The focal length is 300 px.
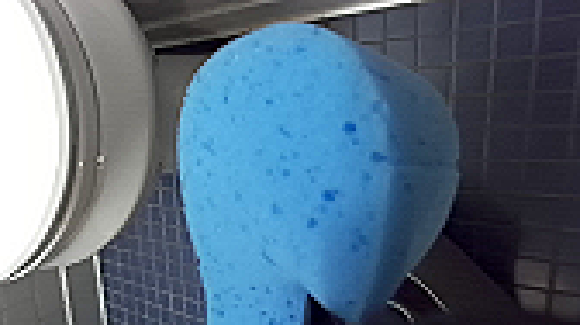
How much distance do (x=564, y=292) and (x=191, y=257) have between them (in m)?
0.779

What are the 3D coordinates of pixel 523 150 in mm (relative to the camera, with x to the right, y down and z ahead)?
(381, -23, 472)

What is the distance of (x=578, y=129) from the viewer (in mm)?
442

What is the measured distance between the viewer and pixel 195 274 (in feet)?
2.702

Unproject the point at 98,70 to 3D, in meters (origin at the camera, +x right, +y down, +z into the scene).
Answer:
(-0.166, -0.085, 0.272)

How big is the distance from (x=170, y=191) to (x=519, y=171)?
0.763 meters

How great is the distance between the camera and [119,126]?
29.0cm

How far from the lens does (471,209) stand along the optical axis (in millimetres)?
515

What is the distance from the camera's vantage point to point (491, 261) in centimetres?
51.2

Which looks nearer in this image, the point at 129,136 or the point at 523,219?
the point at 129,136

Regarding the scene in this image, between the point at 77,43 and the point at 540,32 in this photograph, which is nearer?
the point at 77,43

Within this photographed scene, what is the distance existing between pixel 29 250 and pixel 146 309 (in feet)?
2.581

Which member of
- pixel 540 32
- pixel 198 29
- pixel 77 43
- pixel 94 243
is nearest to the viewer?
pixel 77 43

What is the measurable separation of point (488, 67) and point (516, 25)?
0.218ft

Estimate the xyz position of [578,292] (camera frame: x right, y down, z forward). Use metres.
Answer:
(0.466, 0.199, 0.470)

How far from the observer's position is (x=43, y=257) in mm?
305

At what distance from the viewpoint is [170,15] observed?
631 millimetres

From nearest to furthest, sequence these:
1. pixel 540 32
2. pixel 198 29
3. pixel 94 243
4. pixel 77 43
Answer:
pixel 77 43 < pixel 94 243 < pixel 540 32 < pixel 198 29

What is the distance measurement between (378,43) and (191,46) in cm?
42.0

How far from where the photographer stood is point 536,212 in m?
0.476

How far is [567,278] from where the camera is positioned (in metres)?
0.472

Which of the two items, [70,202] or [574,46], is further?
[574,46]

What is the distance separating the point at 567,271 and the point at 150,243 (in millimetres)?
942
